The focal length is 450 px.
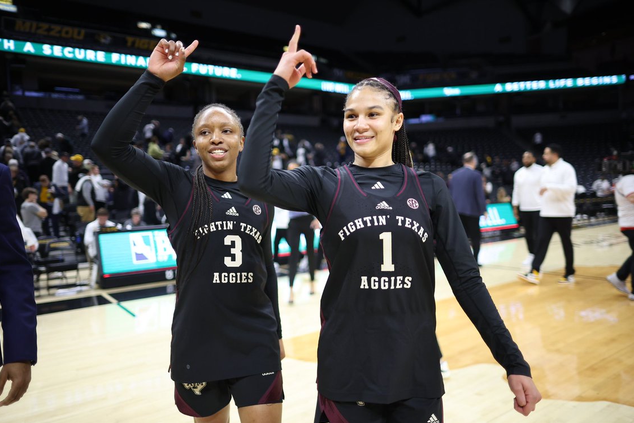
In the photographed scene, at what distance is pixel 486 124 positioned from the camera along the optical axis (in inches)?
1168

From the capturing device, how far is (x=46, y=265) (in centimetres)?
700

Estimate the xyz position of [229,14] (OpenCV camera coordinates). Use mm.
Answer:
(-4808, -10801, 24939)

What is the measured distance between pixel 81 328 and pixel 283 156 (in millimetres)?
9909

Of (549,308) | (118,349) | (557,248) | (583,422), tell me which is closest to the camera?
(583,422)

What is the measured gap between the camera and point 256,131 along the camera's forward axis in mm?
1387

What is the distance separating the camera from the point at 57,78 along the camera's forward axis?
20.4 meters

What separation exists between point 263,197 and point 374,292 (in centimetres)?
49

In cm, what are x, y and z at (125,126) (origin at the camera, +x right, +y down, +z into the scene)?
(-69, -30, 161)

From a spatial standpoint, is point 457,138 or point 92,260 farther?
point 457,138

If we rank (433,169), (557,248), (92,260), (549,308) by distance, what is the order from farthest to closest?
(433,169) > (557,248) > (92,260) > (549,308)

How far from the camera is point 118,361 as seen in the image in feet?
13.8

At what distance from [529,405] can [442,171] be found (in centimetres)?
2273

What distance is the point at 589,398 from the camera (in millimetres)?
3305

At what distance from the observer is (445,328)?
5.01 metres

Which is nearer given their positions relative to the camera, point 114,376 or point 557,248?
point 114,376

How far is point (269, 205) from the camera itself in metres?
2.25

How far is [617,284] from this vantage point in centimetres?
614

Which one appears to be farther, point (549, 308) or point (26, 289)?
point (549, 308)

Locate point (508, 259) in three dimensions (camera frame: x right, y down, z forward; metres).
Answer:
(3.82, 0.96, 9.08)

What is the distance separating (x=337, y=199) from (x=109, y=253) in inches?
269

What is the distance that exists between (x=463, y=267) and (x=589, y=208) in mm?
17248

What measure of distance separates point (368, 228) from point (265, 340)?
79 cm
